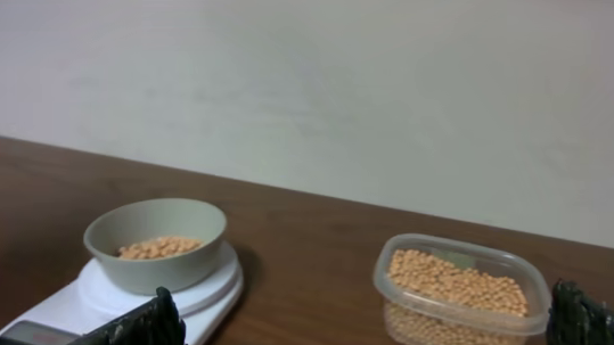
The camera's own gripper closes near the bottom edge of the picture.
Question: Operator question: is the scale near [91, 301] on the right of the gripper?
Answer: nope

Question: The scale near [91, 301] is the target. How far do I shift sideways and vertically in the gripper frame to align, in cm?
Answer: left: 23.7, down: 14.8

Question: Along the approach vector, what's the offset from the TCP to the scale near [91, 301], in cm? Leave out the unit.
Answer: 18.3

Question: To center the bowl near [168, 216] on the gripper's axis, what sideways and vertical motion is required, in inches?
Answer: left: 8.2, down: 4.6

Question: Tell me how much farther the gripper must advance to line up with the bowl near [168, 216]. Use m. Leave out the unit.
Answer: 0.283

